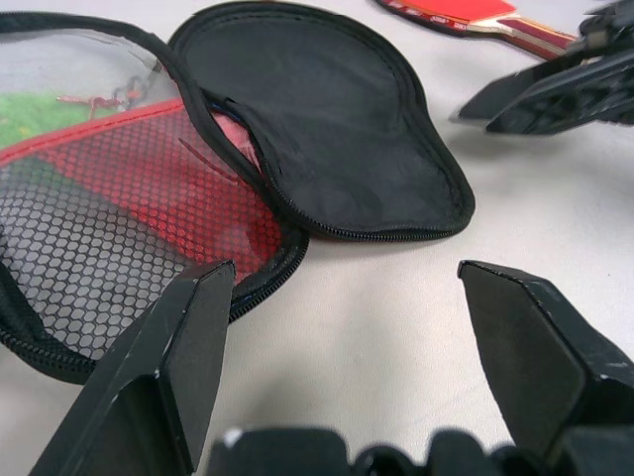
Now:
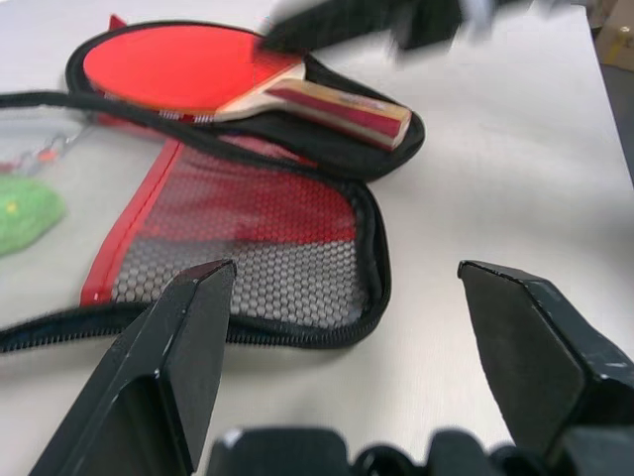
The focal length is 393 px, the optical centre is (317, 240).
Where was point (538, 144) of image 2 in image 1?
out of view
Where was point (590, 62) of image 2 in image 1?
out of view
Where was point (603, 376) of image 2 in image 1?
on the gripper
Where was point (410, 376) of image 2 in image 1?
hidden
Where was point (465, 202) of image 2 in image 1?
[582, 191]
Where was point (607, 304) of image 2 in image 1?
out of view
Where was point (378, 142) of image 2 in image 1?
hidden
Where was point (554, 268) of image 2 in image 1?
out of view
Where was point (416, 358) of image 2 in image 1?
hidden
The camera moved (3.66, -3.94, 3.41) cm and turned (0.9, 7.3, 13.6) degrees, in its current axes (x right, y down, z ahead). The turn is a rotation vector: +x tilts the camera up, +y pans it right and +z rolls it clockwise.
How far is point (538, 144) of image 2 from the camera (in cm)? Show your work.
Same point in image 1: out of view, so can't triangulate
Estimated depth ~ 27.4 cm
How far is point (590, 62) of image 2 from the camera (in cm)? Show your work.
Same point in image 1: out of view, so can't triangulate
Estimated depth ~ 38.9 cm
